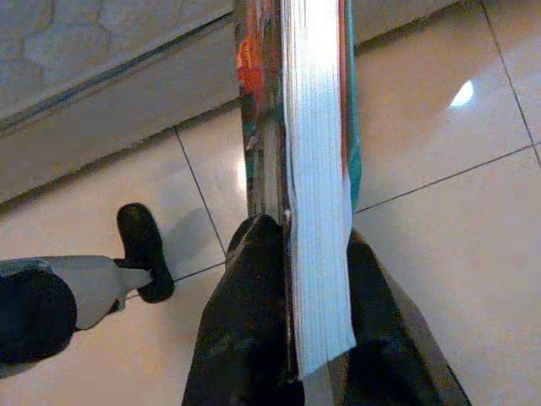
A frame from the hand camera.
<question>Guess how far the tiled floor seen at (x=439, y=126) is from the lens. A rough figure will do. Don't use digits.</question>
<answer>fifty-eight centimetres</answer>
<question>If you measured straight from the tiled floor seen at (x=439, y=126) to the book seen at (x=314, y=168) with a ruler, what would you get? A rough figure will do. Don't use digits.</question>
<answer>sixty centimetres</answer>
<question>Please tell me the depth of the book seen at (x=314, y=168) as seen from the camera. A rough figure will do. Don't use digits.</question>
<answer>seven centimetres</answer>
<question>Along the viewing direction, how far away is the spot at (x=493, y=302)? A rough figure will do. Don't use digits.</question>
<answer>sixty-one centimetres</answer>
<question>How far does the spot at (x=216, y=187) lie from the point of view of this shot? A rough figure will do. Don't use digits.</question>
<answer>sixty-one centimetres</answer>
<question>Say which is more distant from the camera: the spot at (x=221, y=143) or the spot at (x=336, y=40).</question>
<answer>the spot at (x=221, y=143)</answer>
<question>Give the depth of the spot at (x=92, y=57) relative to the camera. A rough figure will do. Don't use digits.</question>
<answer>twenty-seven centimetres</answer>
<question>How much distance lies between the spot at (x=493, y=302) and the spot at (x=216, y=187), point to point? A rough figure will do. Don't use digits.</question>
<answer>fifty-four centimetres</answer>
